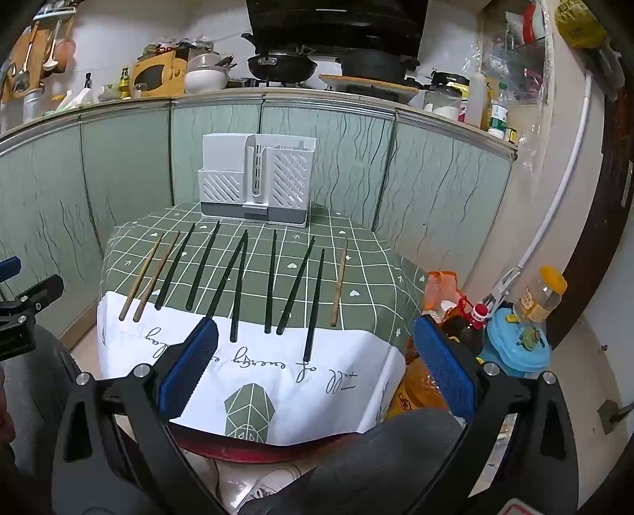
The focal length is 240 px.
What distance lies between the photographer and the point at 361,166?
74.9cm

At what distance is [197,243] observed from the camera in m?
0.414

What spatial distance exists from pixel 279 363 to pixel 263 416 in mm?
64

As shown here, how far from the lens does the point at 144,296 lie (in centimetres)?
28.1

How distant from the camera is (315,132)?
2.385 ft

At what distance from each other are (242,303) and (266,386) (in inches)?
5.05

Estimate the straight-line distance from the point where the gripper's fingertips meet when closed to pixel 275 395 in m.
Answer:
0.135

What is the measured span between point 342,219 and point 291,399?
45.4cm

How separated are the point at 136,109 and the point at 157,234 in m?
0.635

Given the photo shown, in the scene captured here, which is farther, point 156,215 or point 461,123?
point 461,123

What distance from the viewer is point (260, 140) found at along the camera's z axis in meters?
0.488

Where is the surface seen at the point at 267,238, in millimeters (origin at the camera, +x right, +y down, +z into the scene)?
(-90, -28, 459)

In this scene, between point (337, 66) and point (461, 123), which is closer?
point (461, 123)

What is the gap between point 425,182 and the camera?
0.702m

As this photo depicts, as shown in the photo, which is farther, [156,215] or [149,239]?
[156,215]

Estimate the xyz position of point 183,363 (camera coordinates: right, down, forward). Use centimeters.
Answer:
(-4.8, 4.0, 7.3)

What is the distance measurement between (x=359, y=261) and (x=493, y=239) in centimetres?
61.2

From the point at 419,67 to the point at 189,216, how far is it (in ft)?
4.268

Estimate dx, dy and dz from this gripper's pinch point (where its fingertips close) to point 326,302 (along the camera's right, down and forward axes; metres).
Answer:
(0.015, 0.032, 0.209)

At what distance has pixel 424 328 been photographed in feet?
0.332

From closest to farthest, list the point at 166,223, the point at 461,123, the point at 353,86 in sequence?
the point at 166,223 < the point at 461,123 < the point at 353,86

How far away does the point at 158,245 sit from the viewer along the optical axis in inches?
15.35

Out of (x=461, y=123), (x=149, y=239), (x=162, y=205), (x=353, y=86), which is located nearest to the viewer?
(x=149, y=239)

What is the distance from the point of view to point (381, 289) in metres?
0.372

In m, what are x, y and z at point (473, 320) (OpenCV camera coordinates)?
(0.430, 0.182, 0.541)

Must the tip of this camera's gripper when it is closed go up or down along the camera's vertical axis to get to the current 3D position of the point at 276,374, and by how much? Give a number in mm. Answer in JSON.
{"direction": "down", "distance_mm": 88}

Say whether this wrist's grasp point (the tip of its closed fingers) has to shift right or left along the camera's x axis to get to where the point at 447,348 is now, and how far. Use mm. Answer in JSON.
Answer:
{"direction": "right", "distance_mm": 51}
